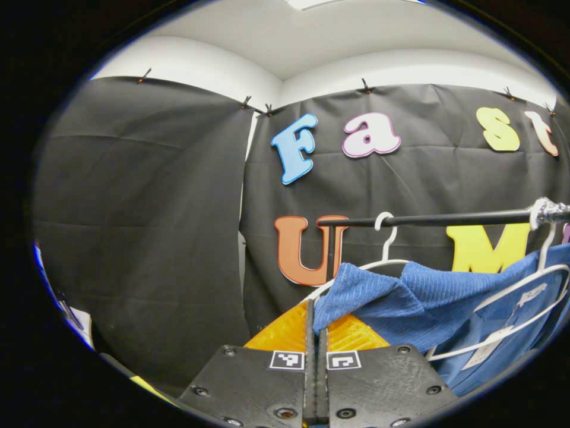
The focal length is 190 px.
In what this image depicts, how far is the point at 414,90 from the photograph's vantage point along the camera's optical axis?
1.640 feet

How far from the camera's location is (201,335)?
1.955 feet

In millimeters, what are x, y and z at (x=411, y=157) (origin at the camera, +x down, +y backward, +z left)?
(-222, -509, -413)

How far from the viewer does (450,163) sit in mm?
417

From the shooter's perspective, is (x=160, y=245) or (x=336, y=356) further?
(x=160, y=245)

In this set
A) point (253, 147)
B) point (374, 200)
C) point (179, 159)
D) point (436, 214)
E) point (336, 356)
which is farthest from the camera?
point (253, 147)

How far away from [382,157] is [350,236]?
0.333m

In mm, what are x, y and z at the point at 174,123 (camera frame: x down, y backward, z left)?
(-442, -638, 507)

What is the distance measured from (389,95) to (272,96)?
1.292 metres

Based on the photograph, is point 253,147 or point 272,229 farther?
point 253,147

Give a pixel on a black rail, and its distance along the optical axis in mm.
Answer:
(461, 219), 152 mm

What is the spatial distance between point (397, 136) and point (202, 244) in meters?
0.860

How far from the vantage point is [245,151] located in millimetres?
843

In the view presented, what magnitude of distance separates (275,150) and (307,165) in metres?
0.218

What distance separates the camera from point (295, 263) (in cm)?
65.3

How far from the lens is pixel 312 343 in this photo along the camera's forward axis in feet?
0.246

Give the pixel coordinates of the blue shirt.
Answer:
(443, 297)

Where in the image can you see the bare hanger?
[385,253]

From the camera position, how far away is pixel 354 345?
0.226 feet

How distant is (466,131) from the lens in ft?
1.216
